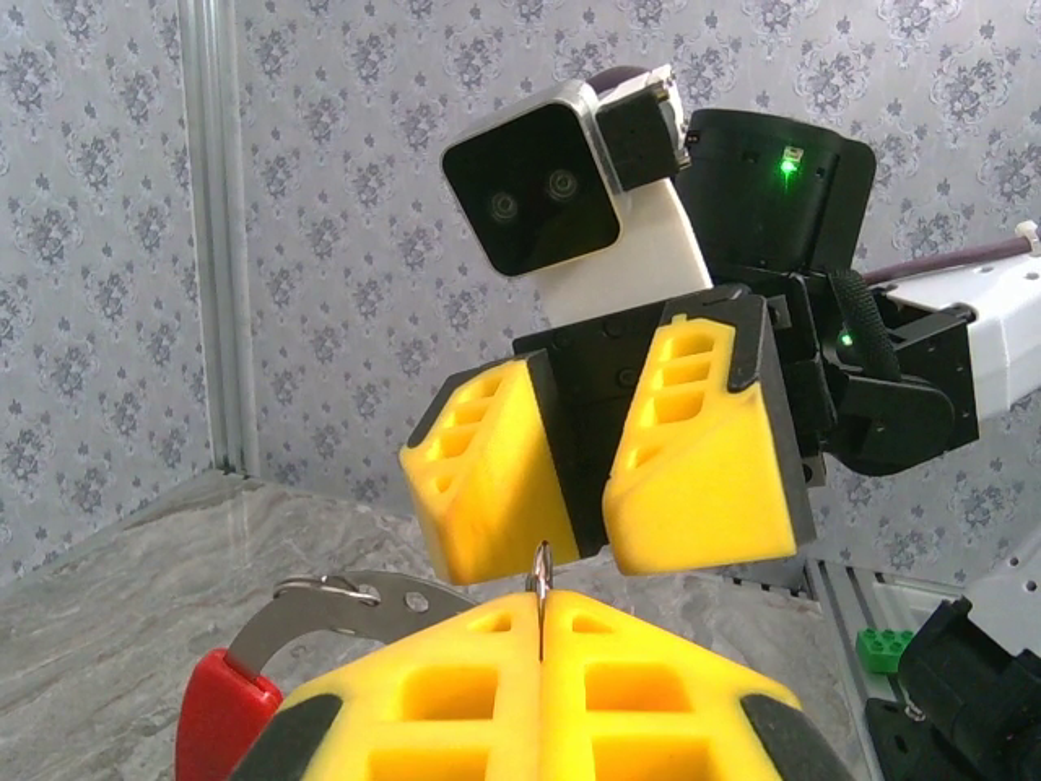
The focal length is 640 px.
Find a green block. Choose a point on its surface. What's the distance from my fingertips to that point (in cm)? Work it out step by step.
Where the fingertips would meet: at (537, 631), depth: about 9.3 cm
Green block: at (880, 646), depth: about 54.6 cm
Ahead = object depth - fingertip depth = 54.6 - 9.3 = 45.3 cm
Right of the fingertips: about 30.3 cm
Down from the fingertips: about 18.6 cm
Straight-line distance = sqrt(ahead^2 + right^2 + down^2) = sqrt(45.3^2 + 30.3^2 + 18.6^2) = 57.6 cm
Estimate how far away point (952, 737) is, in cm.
36.4
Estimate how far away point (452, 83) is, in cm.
66.7
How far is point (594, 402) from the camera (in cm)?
18.8
